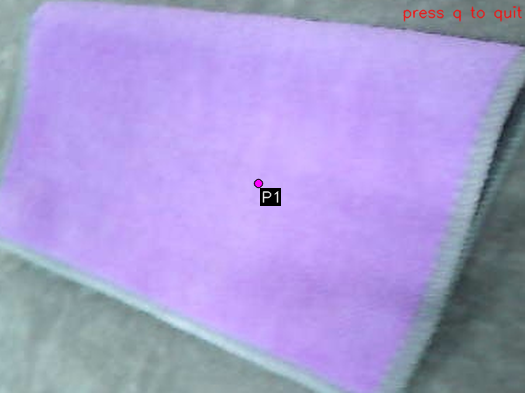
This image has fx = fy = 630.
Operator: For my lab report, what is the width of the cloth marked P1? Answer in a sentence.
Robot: The cloth marked P1 is approximately 4.9 inches in width.
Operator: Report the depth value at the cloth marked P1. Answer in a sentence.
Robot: Seen from the camera, the cloth marked P1 lies at a depth of 9.6 inches.
